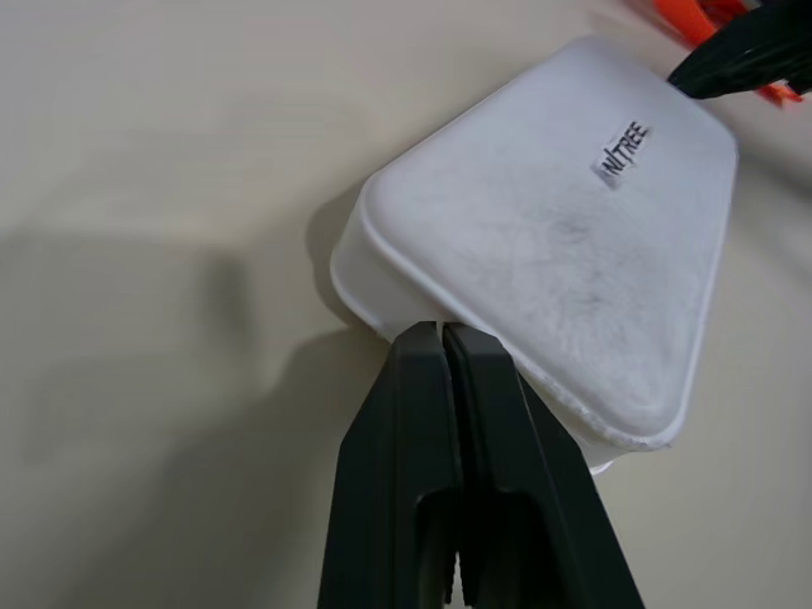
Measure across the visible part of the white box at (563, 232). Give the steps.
True size ≈ 8.0 cm
Endpoints: (422, 142), (704, 322)
Apparent size = sqrt((704 - 422)^2 + (322 - 142)^2) = 335 px
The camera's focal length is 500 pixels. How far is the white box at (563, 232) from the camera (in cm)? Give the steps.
Depth = focal length * true size / apparent size = 500 * 8.0 / 335 = 11.9 cm
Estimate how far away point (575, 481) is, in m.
0.060
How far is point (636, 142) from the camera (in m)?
0.158
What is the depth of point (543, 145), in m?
0.136
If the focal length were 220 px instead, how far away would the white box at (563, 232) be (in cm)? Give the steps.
Depth = focal length * true size / apparent size = 220 * 8.0 / 335 = 5.3 cm
